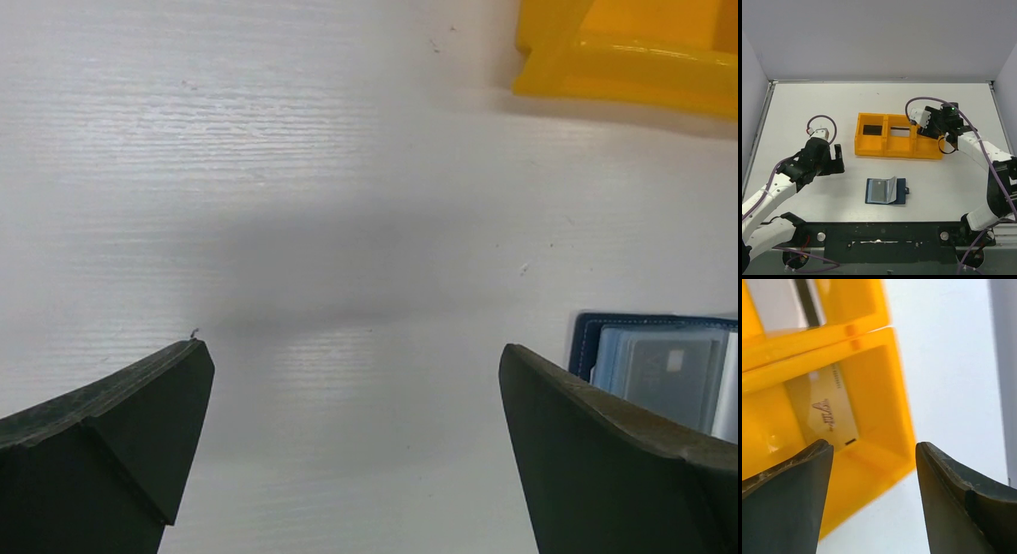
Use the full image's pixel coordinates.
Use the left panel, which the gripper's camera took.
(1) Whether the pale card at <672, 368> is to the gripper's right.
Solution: Yes
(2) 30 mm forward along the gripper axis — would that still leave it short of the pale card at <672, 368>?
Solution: Yes
